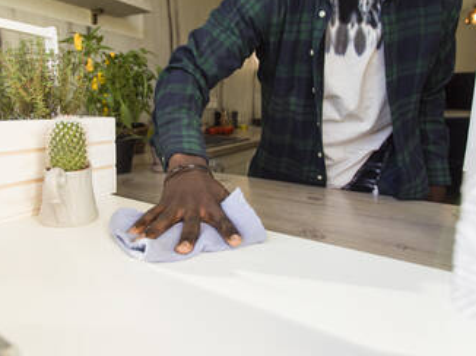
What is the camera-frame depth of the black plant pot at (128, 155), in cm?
108.0
